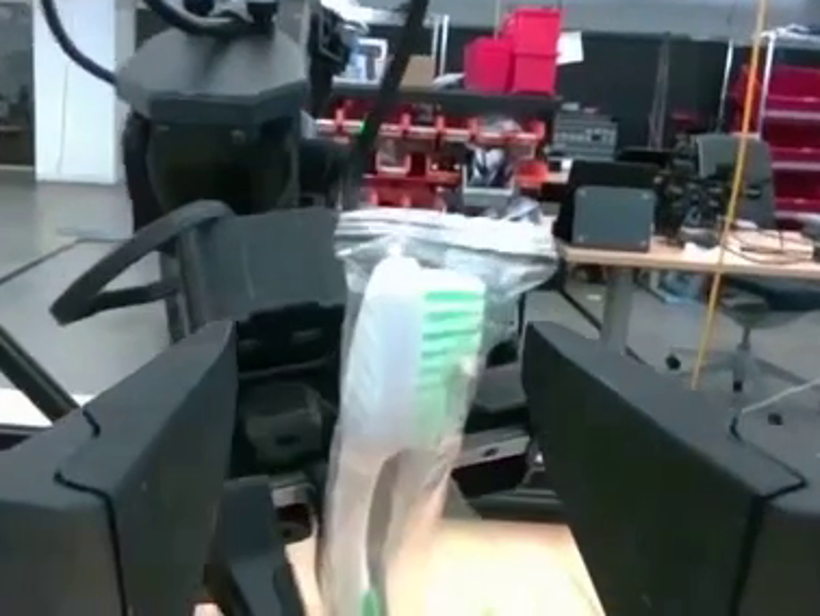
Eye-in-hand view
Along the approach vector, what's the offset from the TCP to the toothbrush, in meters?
roughly 0.031 m
